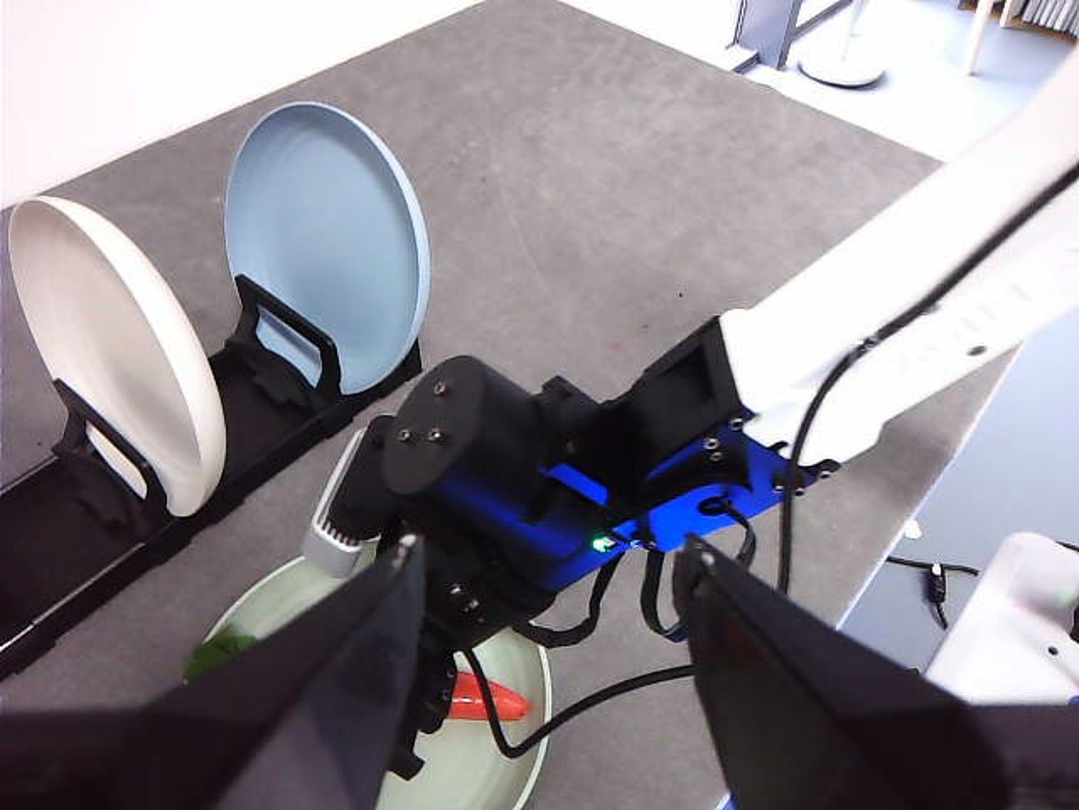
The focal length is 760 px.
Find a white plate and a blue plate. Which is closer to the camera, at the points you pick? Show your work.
White plate: pixel (110, 328), depth ≈ 49.2 cm
Blue plate: pixel (324, 220), depth ≈ 56.4 cm
Comparison: 49.2 < 56.4
Closer to the camera: white plate
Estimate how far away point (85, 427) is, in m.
0.52
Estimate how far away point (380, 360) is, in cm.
54.4
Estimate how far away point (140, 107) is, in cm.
77.4
